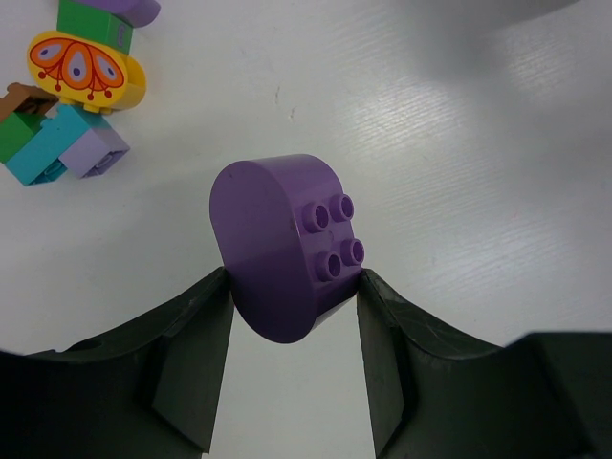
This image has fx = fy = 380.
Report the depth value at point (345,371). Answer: 332 mm
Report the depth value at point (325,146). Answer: 283 mm
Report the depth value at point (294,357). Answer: 328 mm
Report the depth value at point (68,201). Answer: 290 mm
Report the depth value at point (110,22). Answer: 231 mm
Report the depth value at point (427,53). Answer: 268 mm
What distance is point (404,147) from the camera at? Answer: 284 mm
